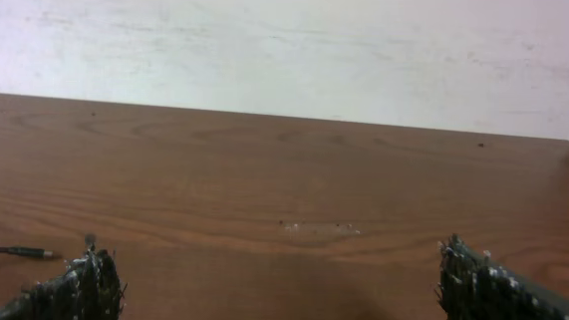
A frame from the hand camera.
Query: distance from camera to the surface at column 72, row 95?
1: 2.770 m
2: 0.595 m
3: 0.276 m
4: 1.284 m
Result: 2: 0.595 m
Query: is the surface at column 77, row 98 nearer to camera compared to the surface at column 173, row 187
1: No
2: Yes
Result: 1: No
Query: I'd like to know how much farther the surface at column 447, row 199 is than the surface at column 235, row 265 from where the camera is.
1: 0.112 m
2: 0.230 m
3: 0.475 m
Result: 1: 0.112 m
